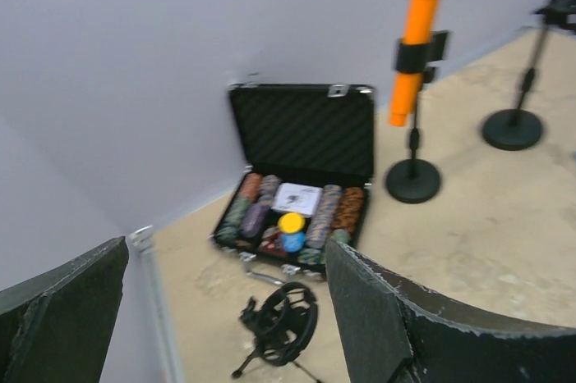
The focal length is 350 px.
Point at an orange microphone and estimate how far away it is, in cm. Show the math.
Pixel: (409, 88)
Endpoints: (398, 53), (426, 59)
Apparent size = sqrt((426 - 398)**2 + (59 - 53)**2) = 29 px
Real size ~ 3.8 cm
Depth = focal length * real size / apparent size = 350 * 3.8 / 29 = 45.9 cm
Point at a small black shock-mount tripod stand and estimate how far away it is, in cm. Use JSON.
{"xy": [513, 128], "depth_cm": 71.0}
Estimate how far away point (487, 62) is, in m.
0.863
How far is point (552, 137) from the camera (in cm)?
68.7
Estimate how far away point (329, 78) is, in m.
0.810
